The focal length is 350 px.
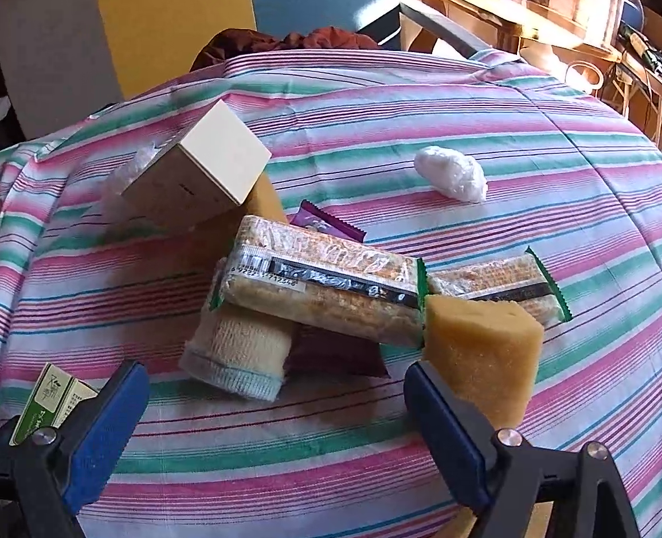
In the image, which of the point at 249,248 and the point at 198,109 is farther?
the point at 198,109

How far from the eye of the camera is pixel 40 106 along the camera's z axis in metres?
0.655

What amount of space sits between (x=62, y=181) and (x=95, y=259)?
0.168 metres

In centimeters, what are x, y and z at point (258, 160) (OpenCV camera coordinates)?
(-4.4, -6.8, 20.9)

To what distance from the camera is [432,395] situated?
0.323 feet

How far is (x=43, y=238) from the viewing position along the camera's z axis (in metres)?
0.241

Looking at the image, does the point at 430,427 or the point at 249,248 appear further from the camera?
the point at 249,248

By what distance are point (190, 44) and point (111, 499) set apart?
893 mm

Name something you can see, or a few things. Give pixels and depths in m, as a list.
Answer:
- yellow sponge block [484, 356]: 0.144 m

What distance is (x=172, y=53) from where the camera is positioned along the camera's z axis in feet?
2.232

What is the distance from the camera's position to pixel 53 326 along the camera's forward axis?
197 mm

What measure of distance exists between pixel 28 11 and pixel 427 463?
1.162m

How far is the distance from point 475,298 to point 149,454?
0.208 m

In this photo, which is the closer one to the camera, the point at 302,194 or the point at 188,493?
the point at 188,493

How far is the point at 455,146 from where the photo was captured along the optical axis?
0.318m

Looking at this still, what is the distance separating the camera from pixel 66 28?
53.8 cm

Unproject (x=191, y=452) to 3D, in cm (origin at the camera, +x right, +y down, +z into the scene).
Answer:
(-7.2, 10.2, 16.2)

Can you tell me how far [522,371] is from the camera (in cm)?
14.4
